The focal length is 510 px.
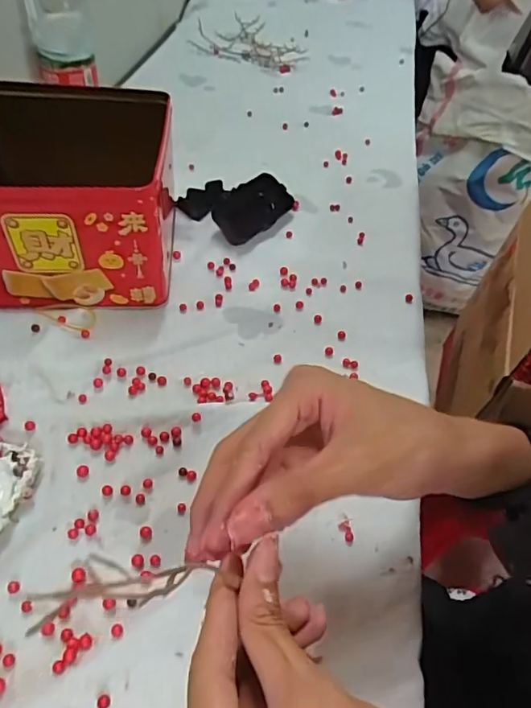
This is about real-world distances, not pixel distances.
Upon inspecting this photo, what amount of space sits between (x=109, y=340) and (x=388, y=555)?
0.28 metres

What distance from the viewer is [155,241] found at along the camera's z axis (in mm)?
422

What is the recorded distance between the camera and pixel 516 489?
0.911 feet

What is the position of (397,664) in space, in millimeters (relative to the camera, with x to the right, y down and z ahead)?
(77, 183, 300)

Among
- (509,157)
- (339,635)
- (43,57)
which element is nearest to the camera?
(339,635)

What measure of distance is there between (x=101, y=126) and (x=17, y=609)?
47.5cm

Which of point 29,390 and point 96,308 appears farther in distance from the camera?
point 96,308

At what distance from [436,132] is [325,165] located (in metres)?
0.87

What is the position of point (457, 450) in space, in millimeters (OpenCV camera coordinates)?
(92, 47, 245)

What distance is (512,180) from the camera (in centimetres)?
129.1

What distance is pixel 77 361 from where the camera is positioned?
0.42m

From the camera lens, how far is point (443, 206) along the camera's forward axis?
135.0 cm

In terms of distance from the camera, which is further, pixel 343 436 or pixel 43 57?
pixel 43 57

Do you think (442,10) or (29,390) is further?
(442,10)

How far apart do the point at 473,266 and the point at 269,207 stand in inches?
42.35

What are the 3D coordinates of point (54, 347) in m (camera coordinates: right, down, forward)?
(-0.174, -0.006, 0.419)

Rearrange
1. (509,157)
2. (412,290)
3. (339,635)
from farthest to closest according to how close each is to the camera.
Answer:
(509,157), (412,290), (339,635)

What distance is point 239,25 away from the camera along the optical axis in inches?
40.61

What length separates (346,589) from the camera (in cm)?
32.4

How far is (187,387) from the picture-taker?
0.42 metres

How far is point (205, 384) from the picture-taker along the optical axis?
16.40 inches

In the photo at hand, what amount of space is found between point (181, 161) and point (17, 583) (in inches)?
19.88

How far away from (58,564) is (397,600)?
0.22m
